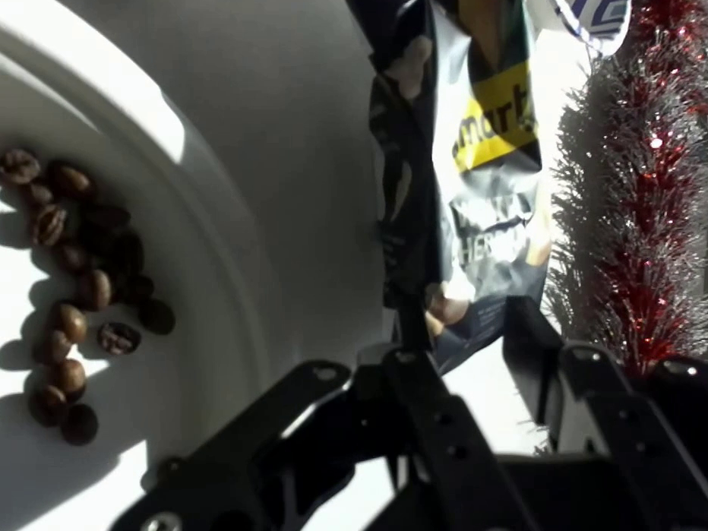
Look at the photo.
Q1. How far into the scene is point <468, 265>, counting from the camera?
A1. 169 millimeters

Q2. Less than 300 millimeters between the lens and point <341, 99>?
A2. yes

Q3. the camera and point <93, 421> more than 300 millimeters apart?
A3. no

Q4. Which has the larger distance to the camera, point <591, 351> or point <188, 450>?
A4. point <188, 450>

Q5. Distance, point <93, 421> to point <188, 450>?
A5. 27 millimeters

